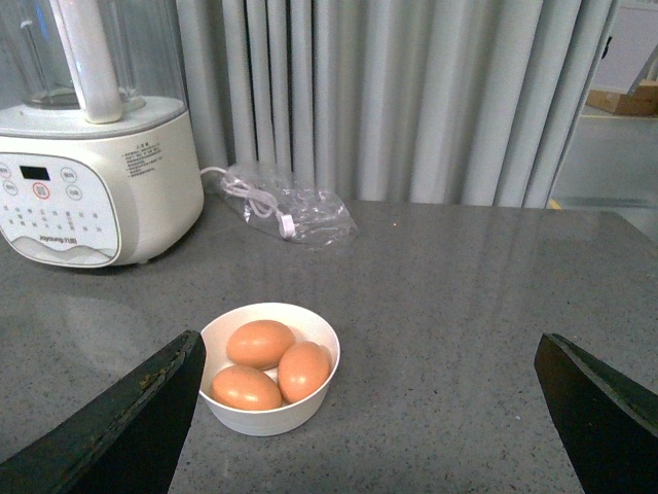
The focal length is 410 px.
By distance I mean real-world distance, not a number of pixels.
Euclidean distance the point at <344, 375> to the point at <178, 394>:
29.0 cm
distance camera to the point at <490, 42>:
58.7 cm
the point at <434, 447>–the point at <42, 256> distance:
45.8 cm
